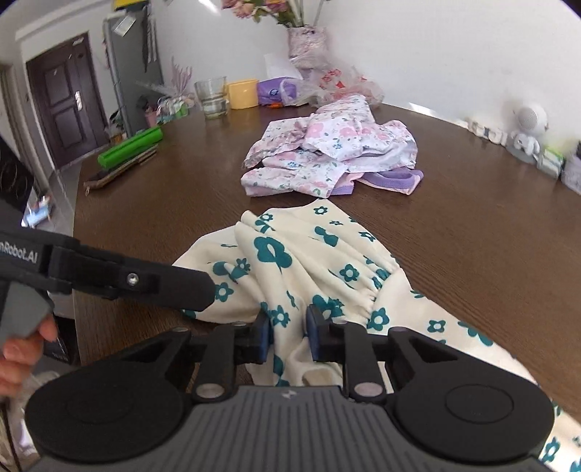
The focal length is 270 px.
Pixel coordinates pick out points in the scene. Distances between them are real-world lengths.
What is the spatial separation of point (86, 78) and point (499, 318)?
15.089ft

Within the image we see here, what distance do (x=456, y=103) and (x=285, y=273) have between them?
2.163ft

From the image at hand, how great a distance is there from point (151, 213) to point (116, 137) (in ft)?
11.472

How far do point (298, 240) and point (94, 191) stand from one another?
1.408 ft

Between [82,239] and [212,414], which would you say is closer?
[212,414]

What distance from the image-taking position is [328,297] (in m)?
0.150

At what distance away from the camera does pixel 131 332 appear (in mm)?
179

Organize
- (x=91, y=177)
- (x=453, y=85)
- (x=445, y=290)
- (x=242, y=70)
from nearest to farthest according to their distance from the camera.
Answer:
(x=445, y=290) < (x=91, y=177) < (x=453, y=85) < (x=242, y=70)

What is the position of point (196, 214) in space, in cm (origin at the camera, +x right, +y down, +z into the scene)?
(-10.7, -3.7, 29.2)

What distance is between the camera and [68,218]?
1.804m

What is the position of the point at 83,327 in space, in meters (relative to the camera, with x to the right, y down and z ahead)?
(-0.183, 0.071, 0.180)

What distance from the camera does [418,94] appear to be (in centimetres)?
58.1

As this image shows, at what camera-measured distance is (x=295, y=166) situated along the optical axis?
302 millimetres

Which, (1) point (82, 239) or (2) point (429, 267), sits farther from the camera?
(1) point (82, 239)

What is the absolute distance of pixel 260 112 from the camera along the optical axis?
618 millimetres

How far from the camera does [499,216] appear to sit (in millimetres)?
251

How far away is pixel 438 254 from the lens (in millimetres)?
216

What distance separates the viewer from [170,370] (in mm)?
63

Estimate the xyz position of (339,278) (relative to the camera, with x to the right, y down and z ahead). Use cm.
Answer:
(3.2, 2.1, 17.7)

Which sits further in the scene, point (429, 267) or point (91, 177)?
point (91, 177)

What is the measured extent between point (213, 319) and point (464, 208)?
286 mm

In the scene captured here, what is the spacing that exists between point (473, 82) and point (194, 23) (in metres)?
1.756

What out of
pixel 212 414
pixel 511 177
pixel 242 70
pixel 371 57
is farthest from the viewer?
pixel 242 70
